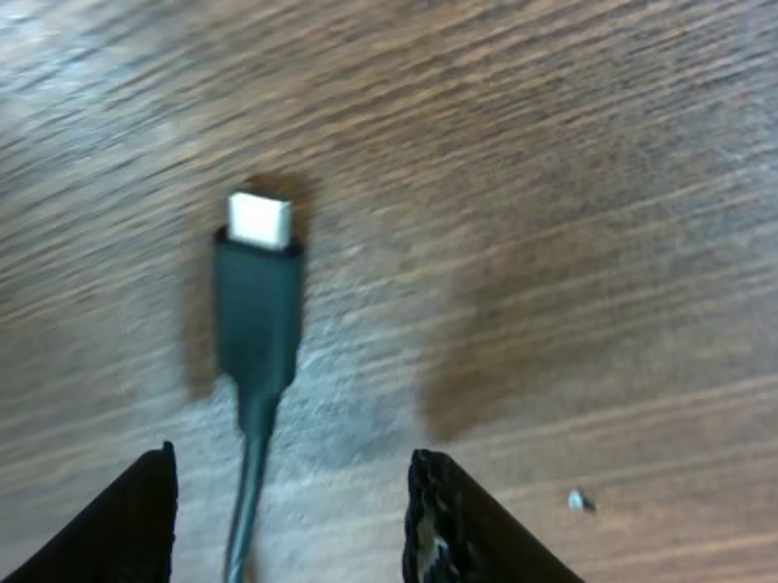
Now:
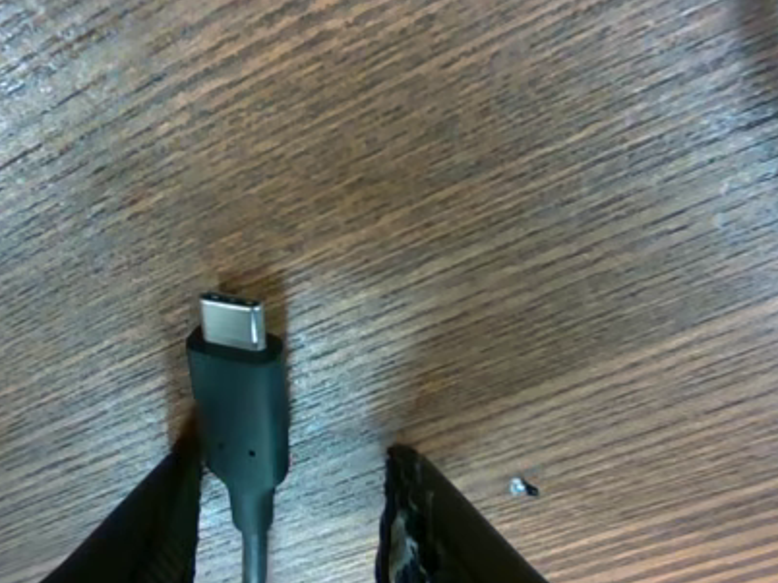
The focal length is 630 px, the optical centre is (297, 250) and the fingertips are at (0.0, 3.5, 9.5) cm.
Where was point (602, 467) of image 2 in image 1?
[659, 493]
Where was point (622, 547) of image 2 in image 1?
[666, 569]
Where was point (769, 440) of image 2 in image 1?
out of view
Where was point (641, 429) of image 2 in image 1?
[700, 461]
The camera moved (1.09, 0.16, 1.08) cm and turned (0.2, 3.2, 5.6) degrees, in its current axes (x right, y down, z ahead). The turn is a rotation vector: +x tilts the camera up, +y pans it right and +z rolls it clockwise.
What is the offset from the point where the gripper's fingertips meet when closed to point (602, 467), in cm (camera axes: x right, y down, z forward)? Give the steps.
In image 1: (659, 493)
Lens distortion: small
With the camera's turn undone = (659, 493) rotated by (-0.2, -3.2, -5.6) degrees = (635, 454)
Shift in x = 635 − 602 = 33 px
Pixels from centre = 635 − 297 = 338 px
Depth = (focal length × move right − pixels from centre × move ahead) ÷ shift = (630 × 1.09 − 338 × 1.08) ÷ 33 = (686.7 − 365.04) ÷ 33 = 321.66 ÷ 33 = 9.7 cm
Right of the camera = (x − centre x) × depth ÷ focal length = (602 − 297) × 9.7 ÷ 630 = 4.7 cm
Down from the camera = (y − centre y) × depth ÷ focal length = (467 − 250) × 9.7 ÷ 630 = 3.3 cm
From the fingertips = (right, down, depth) − fingertips = (4.7, 3.3, 9.7) − (0.0, 3.5, 9.5) = (4.7, -0.2, 0.2) cm
Is that point where the fingertips would close? maybe
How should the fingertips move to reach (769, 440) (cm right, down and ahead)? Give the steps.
In image 1: out of view, so can't triangulate
Depth by eye ≈ 9.0 cm
Right of the camera = (x − centre x) × depth ÷ focal length = (769 − 297) × 9.0 ÷ 630 = 6.7 cm
Down from the camera = (y − centre y) × depth ÷ focal length = (440 − 250) × 9.0 ÷ 630 = 2.7 cm
From the fingertips = (right, down, depth) − fingertips = (6.7, 2.7, 9.0) − (0.0, 3.5, 9.5) = (6.7, -0.8, -0.5) cm
Is that point where the fingertips would close? no
